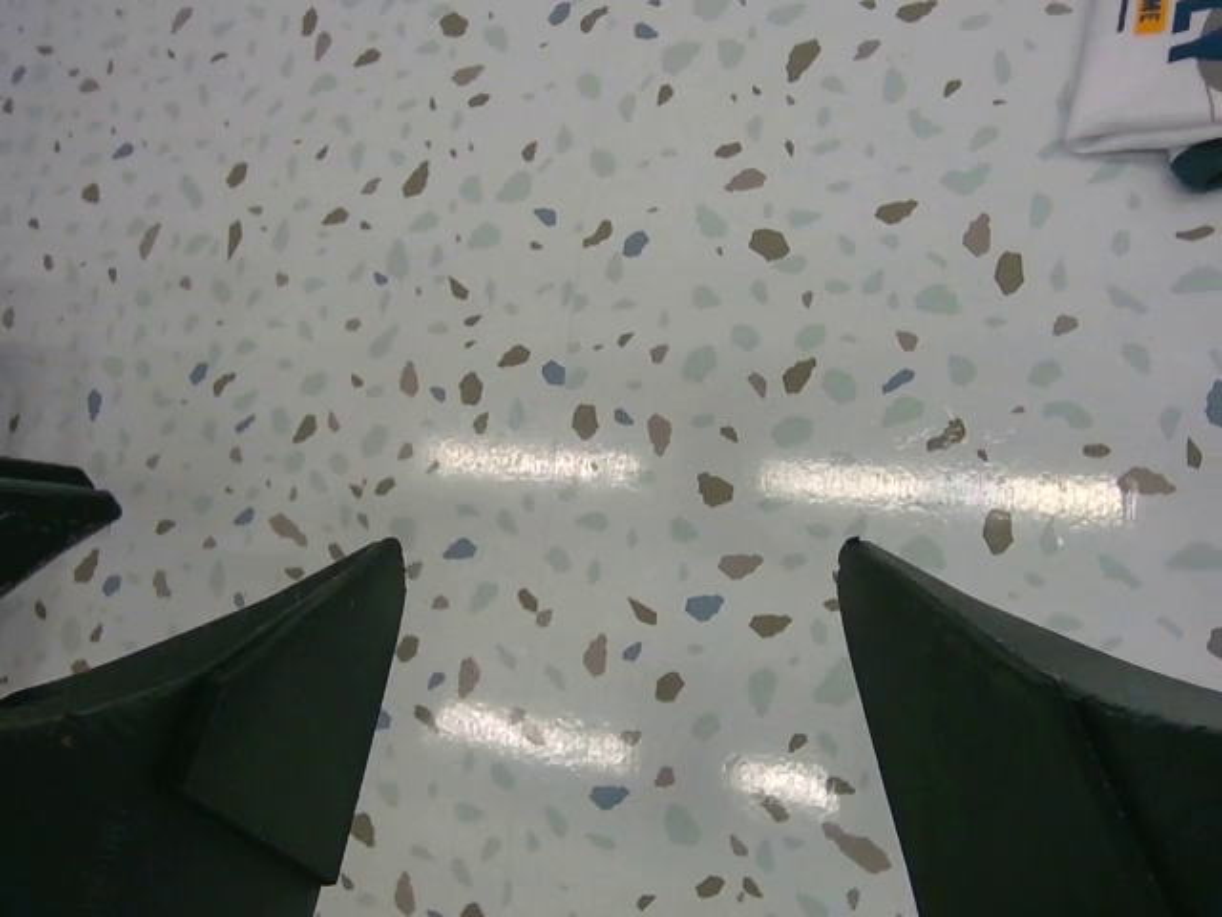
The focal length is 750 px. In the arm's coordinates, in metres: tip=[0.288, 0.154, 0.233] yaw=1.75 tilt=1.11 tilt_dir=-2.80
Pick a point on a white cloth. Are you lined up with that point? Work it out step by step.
White cloth: pixel (1138, 100)
Going straight down, the gripper lands at: (768, 601)
Offset right in the image ≈ 0.177 m
Offset up in the image ≈ 0.218 m
Image right, in the arm's axes = (cos(yaw), sin(yaw)) = (cos(1.75), sin(1.75)) = (-0.178, 0.984)
Image up, in the arm's axes = (-sin(yaw), cos(yaw)) = (-0.984, -0.178)
Move = offset right · image right + offset up · image up = 0.177 · (-0.178, 0.984) + 0.218 · (-0.984, -0.178) = (-0.246, 0.135) m
Goal = tip + move = (0.288, 0.154) + (-0.246, 0.135) = (0.042, 0.289) m
Distance to move = √((-0.246)² + 0.135²) = 0.281 m
Lined up (within 0.02 m)? 0.281 ≥ 0.02, so no
